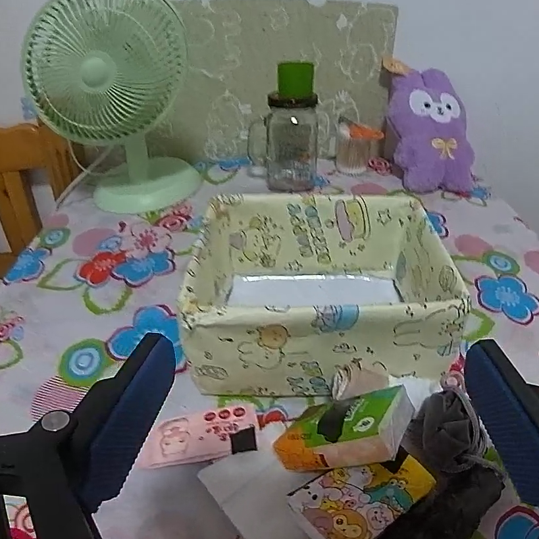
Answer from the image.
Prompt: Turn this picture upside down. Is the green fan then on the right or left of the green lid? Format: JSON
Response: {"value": "right"}

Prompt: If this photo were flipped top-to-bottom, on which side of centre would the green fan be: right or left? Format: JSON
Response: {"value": "left"}

